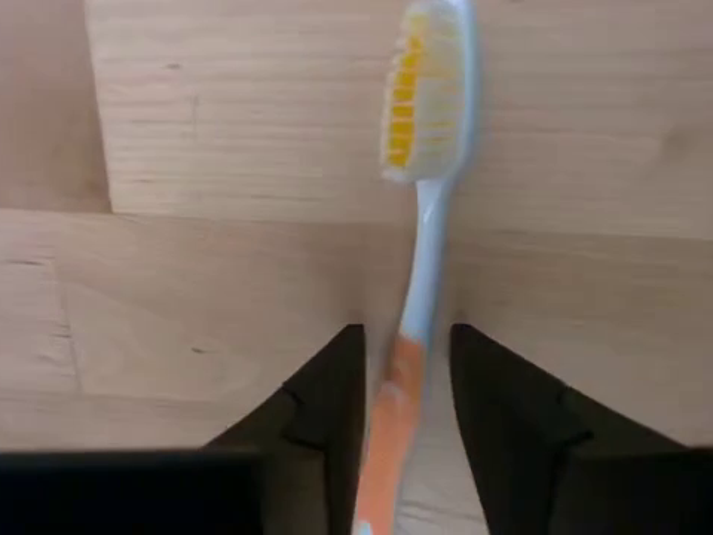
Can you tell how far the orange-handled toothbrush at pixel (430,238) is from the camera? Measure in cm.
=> 9.8 centimetres.
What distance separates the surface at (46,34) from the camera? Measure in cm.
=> 9.3 centimetres.
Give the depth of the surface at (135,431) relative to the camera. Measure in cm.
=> 12.2 centimetres.
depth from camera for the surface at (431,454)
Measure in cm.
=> 11.6 centimetres.
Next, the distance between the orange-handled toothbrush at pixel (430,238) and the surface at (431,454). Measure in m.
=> 0.054 metres.
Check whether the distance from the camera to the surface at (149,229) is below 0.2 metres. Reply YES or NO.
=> YES.
